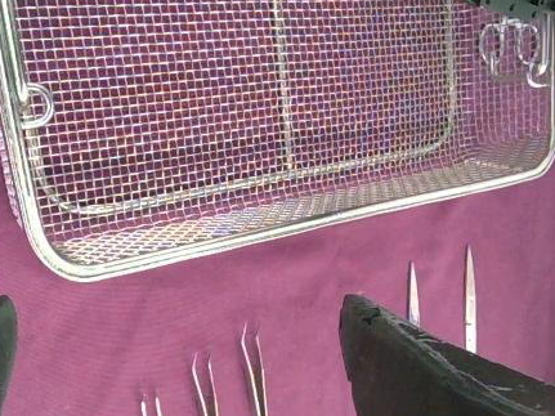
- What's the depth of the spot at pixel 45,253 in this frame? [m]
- 0.202 m
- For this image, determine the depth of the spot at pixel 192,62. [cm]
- 31.0 cm
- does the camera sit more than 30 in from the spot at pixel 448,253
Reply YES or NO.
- NO
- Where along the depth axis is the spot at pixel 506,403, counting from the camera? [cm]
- 8.1 cm
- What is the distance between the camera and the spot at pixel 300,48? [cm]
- 35.6 cm
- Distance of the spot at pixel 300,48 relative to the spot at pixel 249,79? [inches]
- 1.7 in
